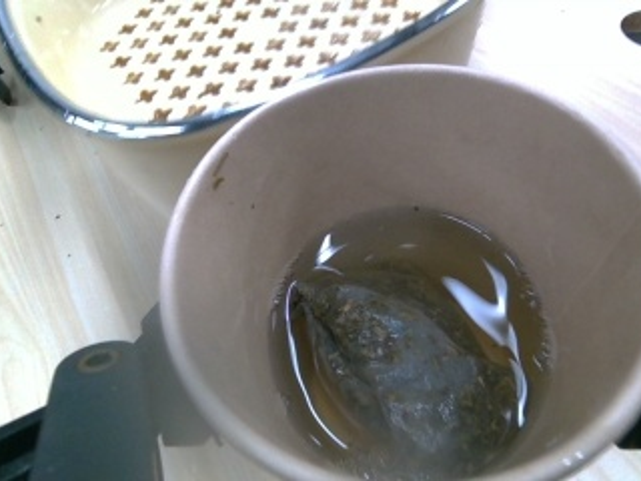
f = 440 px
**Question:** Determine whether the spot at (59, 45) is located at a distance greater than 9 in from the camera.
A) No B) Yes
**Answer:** A

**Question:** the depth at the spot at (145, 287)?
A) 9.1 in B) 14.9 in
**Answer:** A

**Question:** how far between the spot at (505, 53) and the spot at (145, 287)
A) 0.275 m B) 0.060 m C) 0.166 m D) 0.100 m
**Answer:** A

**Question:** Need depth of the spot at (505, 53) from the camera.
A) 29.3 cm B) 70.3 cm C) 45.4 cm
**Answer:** A

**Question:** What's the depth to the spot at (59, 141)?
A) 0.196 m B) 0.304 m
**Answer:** B

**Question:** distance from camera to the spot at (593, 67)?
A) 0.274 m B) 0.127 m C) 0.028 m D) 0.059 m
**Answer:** A

